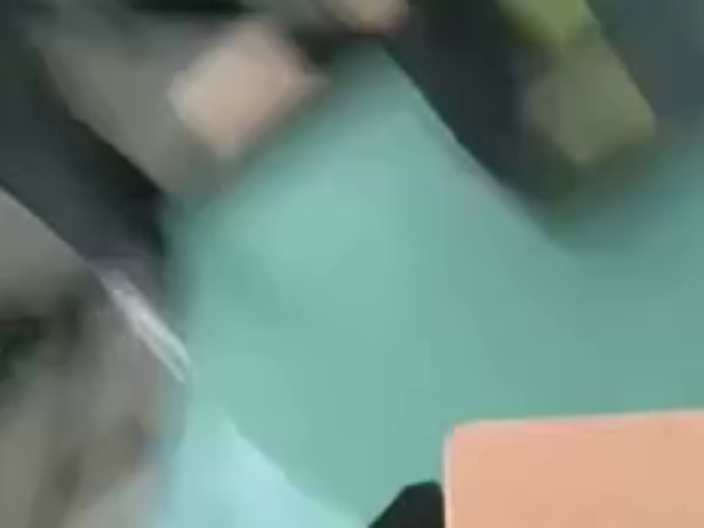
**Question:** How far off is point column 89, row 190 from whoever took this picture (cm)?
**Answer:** 16.9 cm.

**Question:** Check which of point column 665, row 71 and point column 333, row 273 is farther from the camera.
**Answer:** Point column 333, row 273.

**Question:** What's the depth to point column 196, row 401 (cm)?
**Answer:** 62.7 cm.

